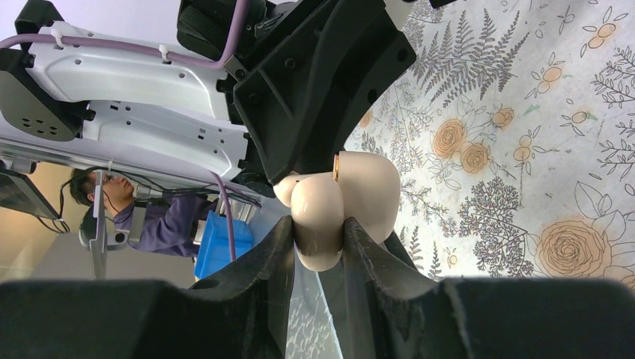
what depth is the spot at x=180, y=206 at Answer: Maybe 1.299 meters.
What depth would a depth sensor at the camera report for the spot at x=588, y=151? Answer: Maybe 0.203 meters.
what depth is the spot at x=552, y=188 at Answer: The spot at x=552, y=188 sits about 0.218 meters away.
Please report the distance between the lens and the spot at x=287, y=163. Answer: About 0.147 meters.
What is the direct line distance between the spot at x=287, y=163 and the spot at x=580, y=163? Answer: I'd say 0.192 meters.
